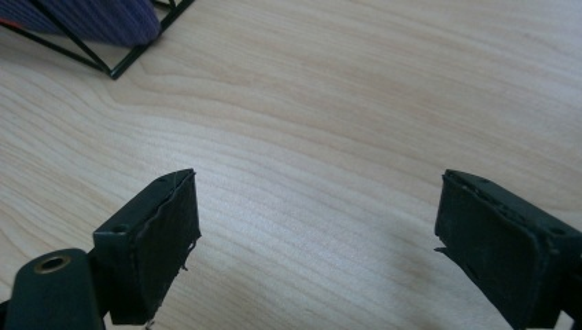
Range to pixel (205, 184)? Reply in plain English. The range from the camera to pixel (205, 184) is 14.2 cm.
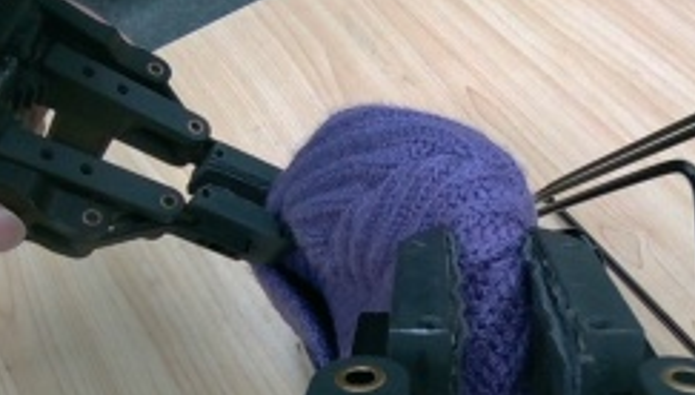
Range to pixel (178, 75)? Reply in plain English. The range from the camera to pixel (178, 75) is 43.7 cm.
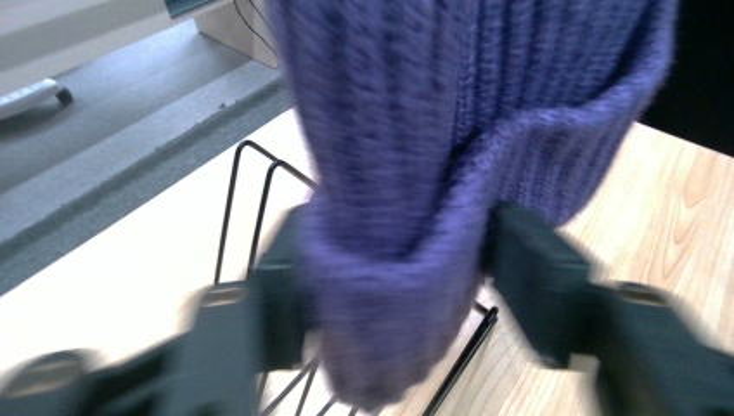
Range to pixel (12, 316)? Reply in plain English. The range from the camera to pixel (12, 316) is 32.7 cm.
